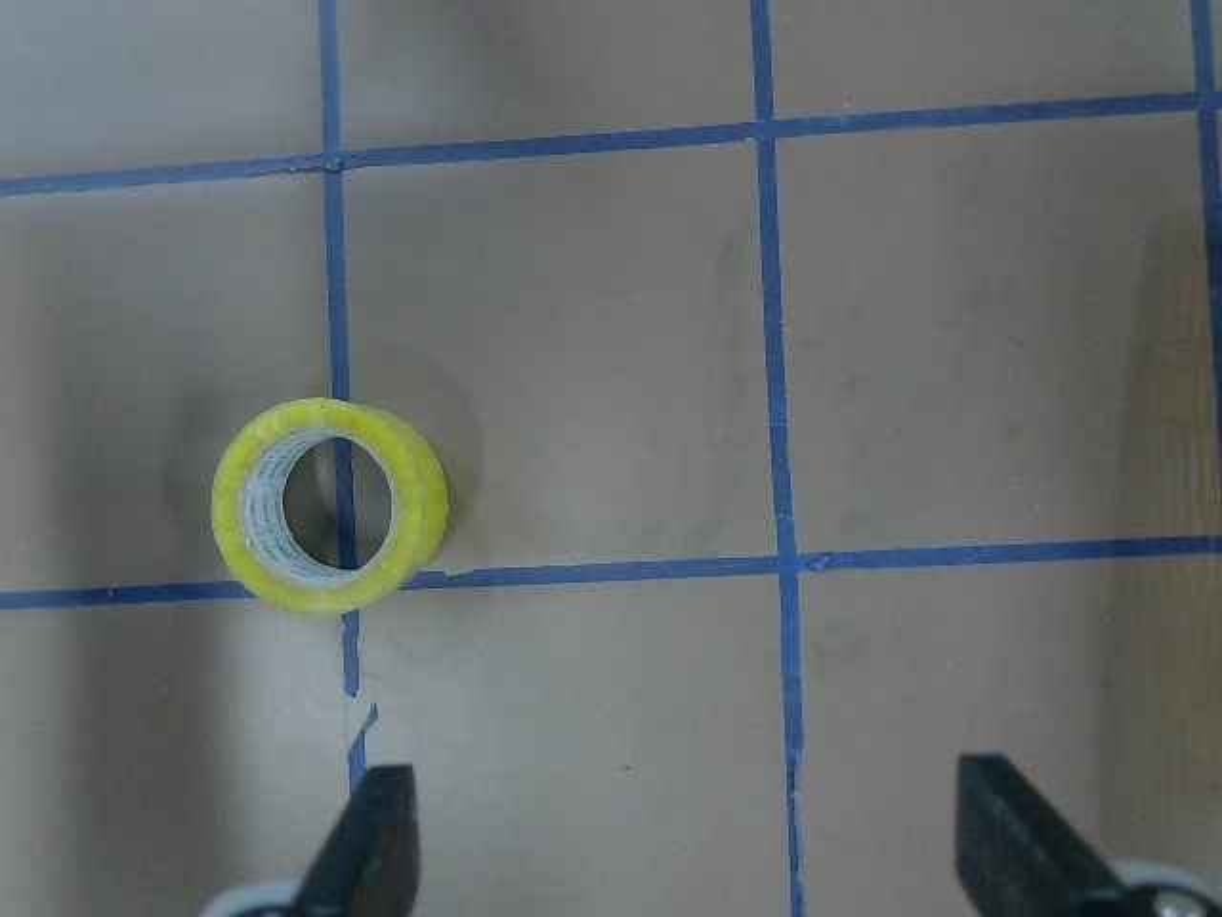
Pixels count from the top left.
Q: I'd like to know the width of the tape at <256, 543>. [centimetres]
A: 11.6cm.
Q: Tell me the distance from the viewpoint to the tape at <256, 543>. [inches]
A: 17.8in.
